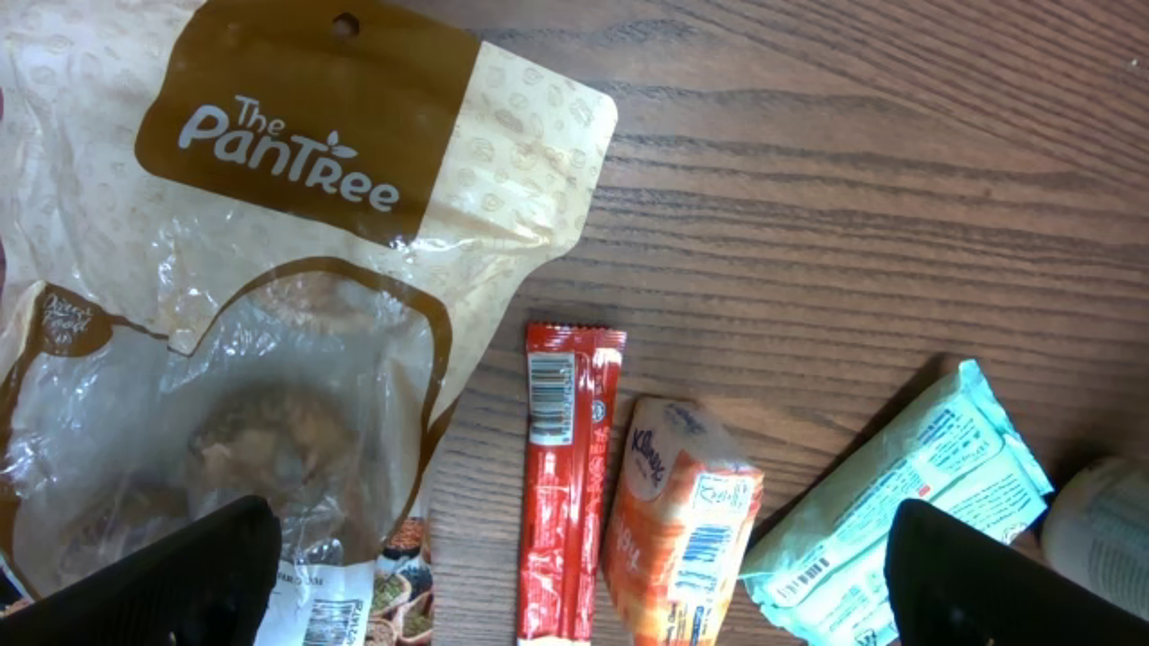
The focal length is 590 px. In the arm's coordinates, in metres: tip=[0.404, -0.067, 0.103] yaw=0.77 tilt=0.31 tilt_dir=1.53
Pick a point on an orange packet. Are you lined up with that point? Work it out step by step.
Orange packet: at (688, 499)
Spot straight below the gripper: (499, 347)
Gap right in the picture ≈ 0.049 m
Gap up in the picture ≈ -0.034 m
Picture right, in the arm's axes = (cos(yaw), sin(yaw)) = (cos(0.77), sin(0.77)) = (0.718, 0.696)
Picture up, in the arm's axes = (-sin(yaw), cos(yaw)) = (-0.696, 0.718)
Move = gap right × picture right + gap up × picture up = 0.049 × (0.718, 0.696) + (-0.034) × (-0.696, 0.718) = (0.059, 0.010) m
New position = tip + move = (0.404, -0.067) + (0.059, 0.010) = (0.463, -0.057) m
Length of the move = √(0.059² + 0.010²) = 0.060 m
Lined up (within 0.02 m)? 0.060 ≥ 0.02, so no
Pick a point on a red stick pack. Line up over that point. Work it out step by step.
Red stick pack: at (571, 352)
Spot straight below the gripper: (499, 347)
Gap right in the picture ≈ 0.023 m
Gap up in the picture ≈ 0.000 m
Picture right, in the arm's axes = (cos(yaw), sin(yaw)) = (cos(0.77), sin(0.77)) = (0.718, 0.696)
Picture up, in the arm's axes = (-sin(yaw), cos(yaw)) = (-0.696, 0.718)
Move = gap right × picture right + gap up × picture up = 0.023 × (0.718, 0.696) + 0.000 × (-0.696, 0.718) = (0.017, 0.016) m
New position = tip + move = (0.404, -0.067) + (0.017, 0.016) = (0.421, -0.051) m
Length of the move = √(0.017² + 0.016²) = 0.023 m
Already lined up (within 0.02 m)? 0.023 ≥ 0.02, so no
